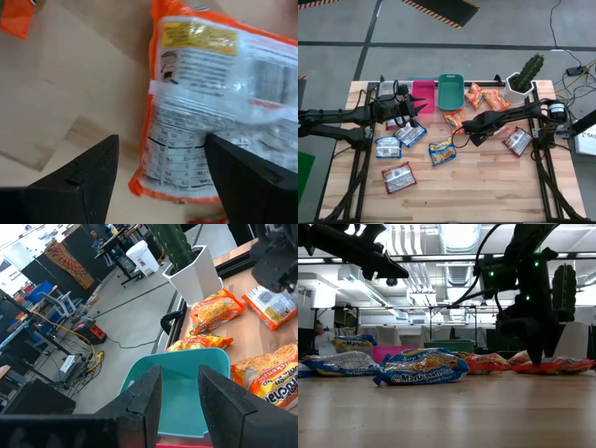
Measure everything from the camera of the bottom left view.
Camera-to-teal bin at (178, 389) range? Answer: Its depth is about 0.42 metres.
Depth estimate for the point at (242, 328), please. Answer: Its depth is about 0.43 metres.
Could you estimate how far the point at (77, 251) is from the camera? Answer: Around 5.17 metres.
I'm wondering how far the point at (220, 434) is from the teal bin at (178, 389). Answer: It comes to 0.35 metres.
